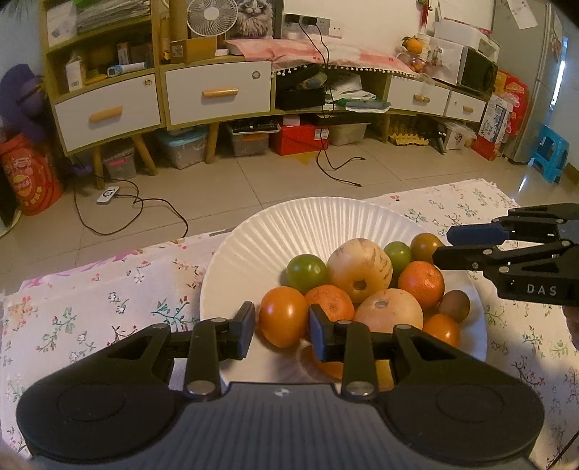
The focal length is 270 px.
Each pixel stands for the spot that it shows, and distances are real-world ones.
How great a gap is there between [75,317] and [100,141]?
0.795m

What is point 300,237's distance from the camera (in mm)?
226

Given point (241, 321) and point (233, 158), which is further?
point (233, 158)

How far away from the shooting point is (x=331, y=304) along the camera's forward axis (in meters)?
0.170

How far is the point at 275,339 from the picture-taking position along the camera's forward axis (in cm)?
15.3

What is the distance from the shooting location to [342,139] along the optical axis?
112.0cm

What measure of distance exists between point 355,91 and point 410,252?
1038 mm

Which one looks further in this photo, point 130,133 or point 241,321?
point 130,133

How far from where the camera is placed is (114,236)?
0.685 metres

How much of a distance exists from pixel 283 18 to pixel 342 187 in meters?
0.785

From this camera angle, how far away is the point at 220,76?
733mm

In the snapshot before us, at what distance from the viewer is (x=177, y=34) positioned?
2.132 feet

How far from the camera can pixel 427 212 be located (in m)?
0.307

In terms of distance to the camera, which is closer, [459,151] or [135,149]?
[135,149]

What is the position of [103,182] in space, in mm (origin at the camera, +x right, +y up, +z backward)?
(-667, 245, -835)

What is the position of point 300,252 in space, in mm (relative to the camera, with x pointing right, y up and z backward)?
(16, -4, -222)

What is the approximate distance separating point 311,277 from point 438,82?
1.466 m

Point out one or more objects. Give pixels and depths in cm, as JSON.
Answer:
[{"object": "white paper plate", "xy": [290, 231], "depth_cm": 22.4}]
